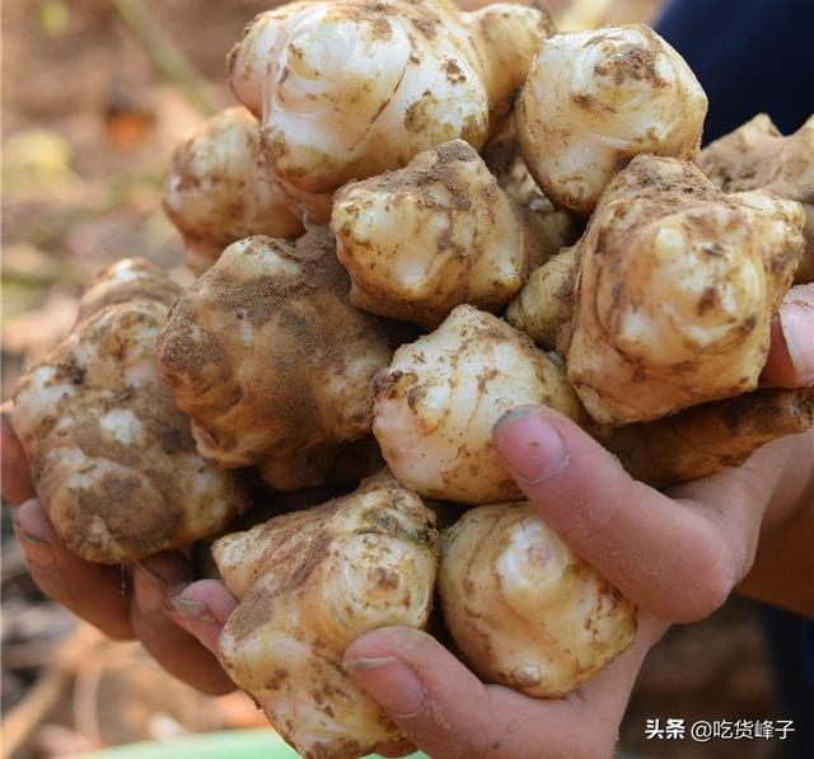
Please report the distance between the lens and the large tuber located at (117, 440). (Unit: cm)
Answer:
about 39.2 centimetres
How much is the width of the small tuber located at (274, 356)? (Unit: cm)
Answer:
about 5.0 centimetres
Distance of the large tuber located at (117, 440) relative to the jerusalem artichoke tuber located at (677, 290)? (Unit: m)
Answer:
about 0.150 metres
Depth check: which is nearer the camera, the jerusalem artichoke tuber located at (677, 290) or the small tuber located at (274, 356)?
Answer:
the jerusalem artichoke tuber
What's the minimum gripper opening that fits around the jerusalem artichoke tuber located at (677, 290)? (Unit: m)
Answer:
about 0.049 metres
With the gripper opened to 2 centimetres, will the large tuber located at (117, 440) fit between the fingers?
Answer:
nope
